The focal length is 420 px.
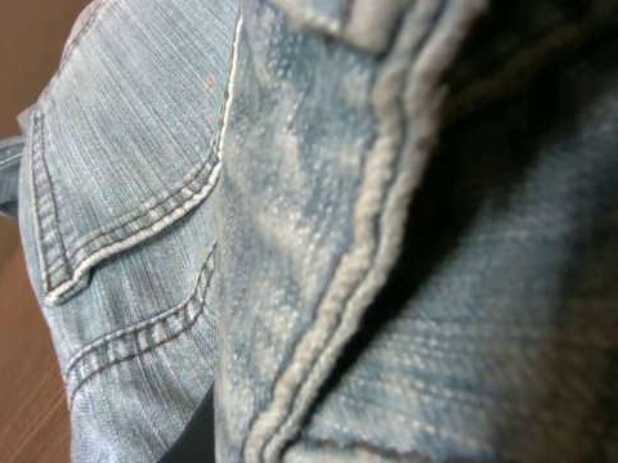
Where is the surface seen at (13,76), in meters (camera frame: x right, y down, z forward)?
(-0.193, -0.102, 0.258)

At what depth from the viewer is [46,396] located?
22.5 centimetres

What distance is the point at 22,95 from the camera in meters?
0.267

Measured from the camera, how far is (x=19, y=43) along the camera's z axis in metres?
0.250

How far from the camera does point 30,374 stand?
0.800 feet

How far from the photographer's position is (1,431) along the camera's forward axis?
0.808 ft

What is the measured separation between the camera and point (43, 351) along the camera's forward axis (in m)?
0.243

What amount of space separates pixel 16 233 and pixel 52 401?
164mm

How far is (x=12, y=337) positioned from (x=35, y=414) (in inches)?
3.05

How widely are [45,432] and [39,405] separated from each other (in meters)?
0.019

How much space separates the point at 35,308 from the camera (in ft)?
0.877

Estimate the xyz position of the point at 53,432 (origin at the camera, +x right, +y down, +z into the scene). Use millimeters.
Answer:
(-135, 107, 211)

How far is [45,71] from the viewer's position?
0.872 ft

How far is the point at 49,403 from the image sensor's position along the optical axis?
0.724 ft

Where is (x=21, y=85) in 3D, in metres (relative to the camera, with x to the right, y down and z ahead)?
(-0.192, -0.097, 0.263)
